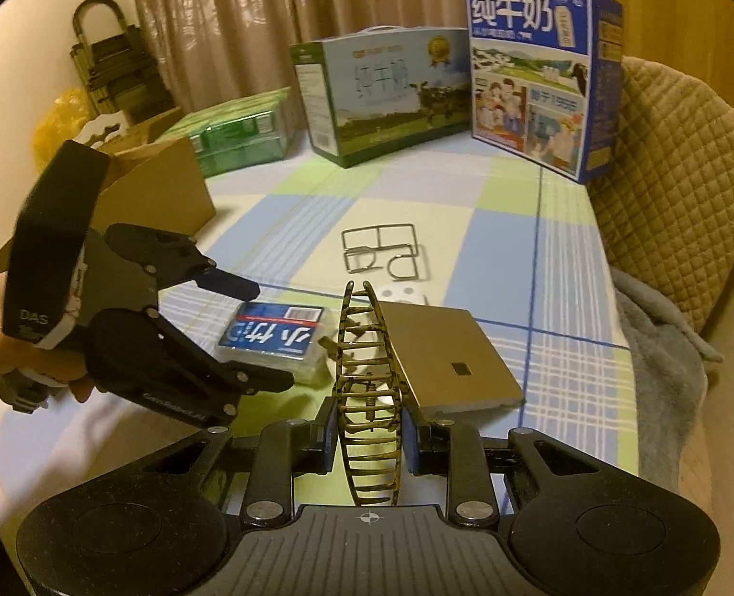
The estimated depth of the spot at pixel <225, 330> from the camera is 266 millimetres.
Taking depth into account, the spot at pixel <555, 104> and the spot at pixel <464, 23> are 979 millimetres apart.
A straight line from the spot at pixel <163, 107> to the spot at pixel <428, 221> would be 2032 millimetres long.
Of the spot at pixel <555, 104> and the spot at pixel <464, 23>, the lower depth value goes to the spot at pixel <555, 104>.
From where the picture was taken, the spot at pixel <547, 102> is about 397 millimetres away.
